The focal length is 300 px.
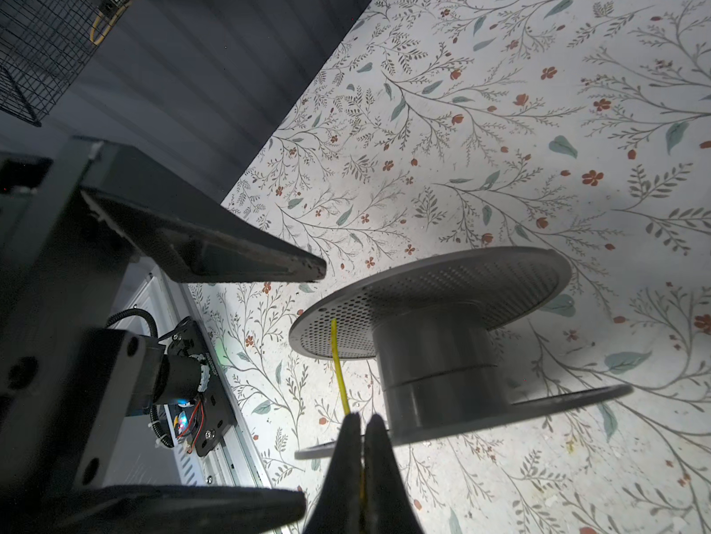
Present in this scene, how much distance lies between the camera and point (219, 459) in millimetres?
413

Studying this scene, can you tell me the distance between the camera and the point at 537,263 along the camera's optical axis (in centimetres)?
15.7

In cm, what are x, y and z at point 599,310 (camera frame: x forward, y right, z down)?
(25.2, 21.1, 3.5)

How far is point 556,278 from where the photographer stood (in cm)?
17.7

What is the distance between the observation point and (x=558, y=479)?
9.24 inches

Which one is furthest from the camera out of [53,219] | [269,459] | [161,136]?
[161,136]

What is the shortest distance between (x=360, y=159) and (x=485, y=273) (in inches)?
13.26

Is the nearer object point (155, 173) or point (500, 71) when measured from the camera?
point (155, 173)

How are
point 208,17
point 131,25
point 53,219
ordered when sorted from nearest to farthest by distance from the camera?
point 53,219, point 131,25, point 208,17

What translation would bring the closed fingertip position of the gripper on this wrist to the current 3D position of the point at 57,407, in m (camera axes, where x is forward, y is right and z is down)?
(0.005, -0.098, -0.006)

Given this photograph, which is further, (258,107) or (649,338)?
(258,107)

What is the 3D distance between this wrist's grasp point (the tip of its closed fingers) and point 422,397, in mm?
81

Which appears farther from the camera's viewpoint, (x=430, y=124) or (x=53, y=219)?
(x=430, y=124)

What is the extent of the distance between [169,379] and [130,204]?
15.54 inches

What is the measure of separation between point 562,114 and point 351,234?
27.7 centimetres

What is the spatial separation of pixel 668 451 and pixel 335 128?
51.7 cm

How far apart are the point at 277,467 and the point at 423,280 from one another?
32.9 centimetres

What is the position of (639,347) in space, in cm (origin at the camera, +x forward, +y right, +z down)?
(23.2, 22.7, 6.0)

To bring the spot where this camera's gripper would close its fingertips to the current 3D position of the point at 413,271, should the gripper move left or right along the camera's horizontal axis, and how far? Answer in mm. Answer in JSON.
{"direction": "right", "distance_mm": 26}

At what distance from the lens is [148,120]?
0.515m

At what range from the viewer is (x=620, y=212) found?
26.5cm

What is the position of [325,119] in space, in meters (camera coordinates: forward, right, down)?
(0.519, -0.051, -0.241)

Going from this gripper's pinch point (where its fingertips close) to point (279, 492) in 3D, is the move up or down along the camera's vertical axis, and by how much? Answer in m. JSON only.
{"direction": "down", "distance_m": 0.017}

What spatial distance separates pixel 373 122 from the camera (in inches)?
18.10

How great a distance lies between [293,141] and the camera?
0.548m

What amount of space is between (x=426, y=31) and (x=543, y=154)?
0.954ft

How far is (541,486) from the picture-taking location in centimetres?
23.8
